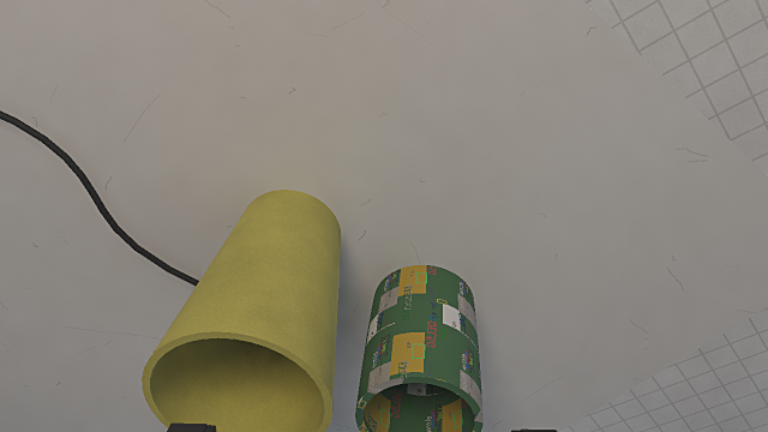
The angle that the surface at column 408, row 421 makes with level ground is 90°.
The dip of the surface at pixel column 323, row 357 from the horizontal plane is 84°.
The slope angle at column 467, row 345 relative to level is 89°.
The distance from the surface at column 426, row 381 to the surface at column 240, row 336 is 8.8 cm.
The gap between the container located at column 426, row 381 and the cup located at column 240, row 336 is 2.0 cm.
